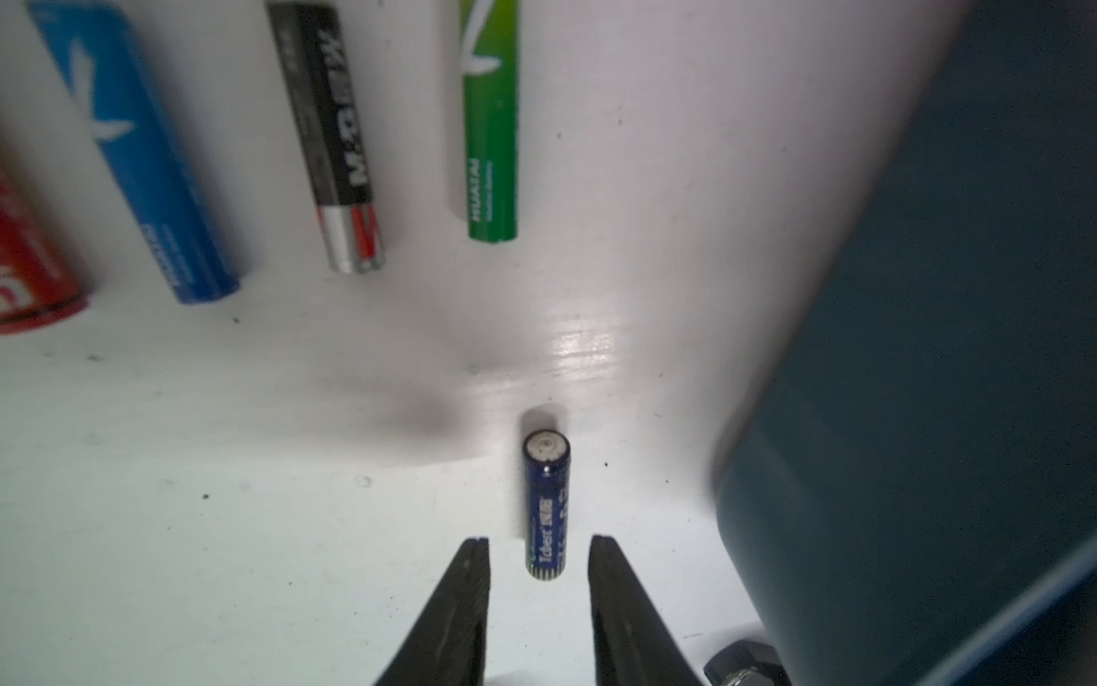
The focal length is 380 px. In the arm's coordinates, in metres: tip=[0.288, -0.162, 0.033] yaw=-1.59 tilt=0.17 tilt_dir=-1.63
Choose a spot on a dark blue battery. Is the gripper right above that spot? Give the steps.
Dark blue battery: pixel (546, 505)
Where the gripper would land: (536, 507)
Offset right in the image ~ 0.002 m
Offset up in the image ~ 0.000 m
Image right, in the arm's axes = (cos(yaw), sin(yaw)) = (cos(-1.59), sin(-1.59)) = (-0.019, -1.000)
Image up, in the arm's axes = (-sin(yaw), cos(yaw)) = (1.000, -0.019)
Move = offset right * image right + offset up * image up = 0.002 * (-0.019, -1.000) + 0.000 * (1.000, -0.019) = (0.000, -0.002) m
Target = tip + move = (0.288, -0.162) + (0.000, -0.002) = (0.288, -0.164) m
Distance to move = sqrt(0.000**2 + (-0.002)**2) = 0.002 m
Lined up (within 0.02 m)? 0.002 < 0.02, so yes
